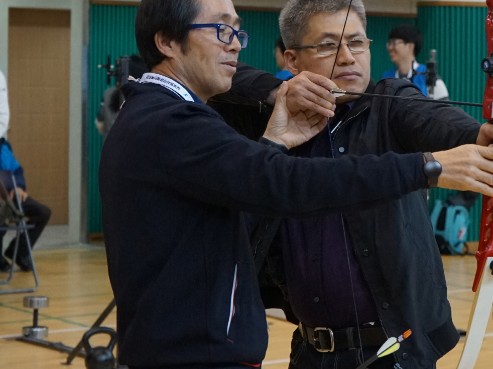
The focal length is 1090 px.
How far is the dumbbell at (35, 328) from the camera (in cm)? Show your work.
Opposite edges: (35, 295), (34, 339)
Real span ≈ 23.2 cm
Span in the image = √((35 - 34)² + (339 - 295)²) = 44 px
Depth = focal length × real span / span in the image = 1090 × 23.2 / 44 = 574.7 cm
